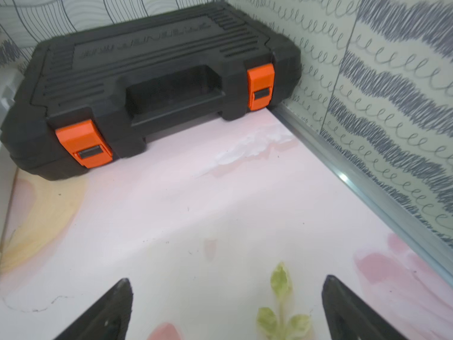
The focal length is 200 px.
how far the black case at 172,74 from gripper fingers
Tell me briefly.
The gap from the gripper tips to the black case at 172,74 is around 24.7 cm.

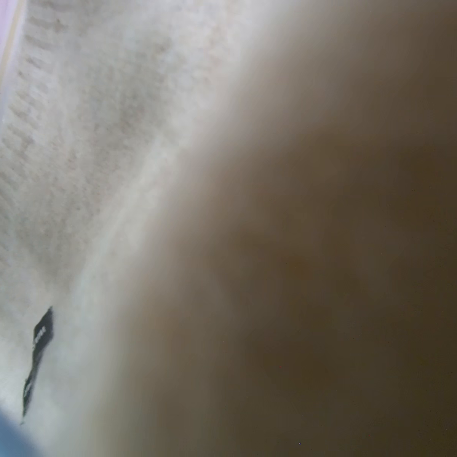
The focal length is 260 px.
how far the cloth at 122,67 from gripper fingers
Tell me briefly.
The gap from the gripper tips to the cloth at 122,67 is around 11.4 cm.

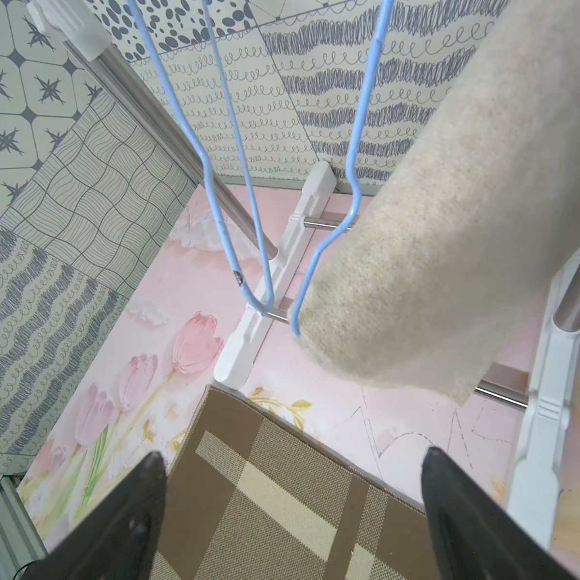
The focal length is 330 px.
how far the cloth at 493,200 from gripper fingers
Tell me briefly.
The gap from the gripper tips to the cloth at 493,200 is around 14.5 cm.

